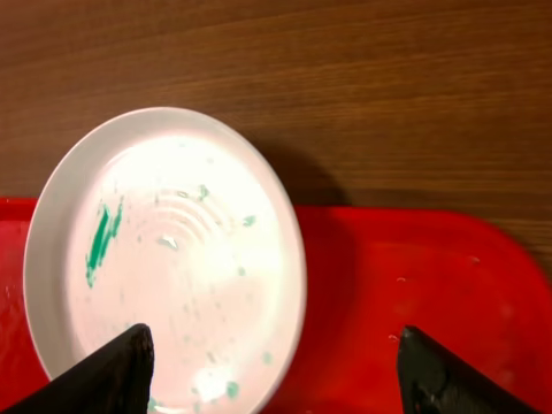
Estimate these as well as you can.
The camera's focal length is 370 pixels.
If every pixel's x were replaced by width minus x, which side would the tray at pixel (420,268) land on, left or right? Left.
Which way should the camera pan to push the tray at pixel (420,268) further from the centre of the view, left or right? Left.
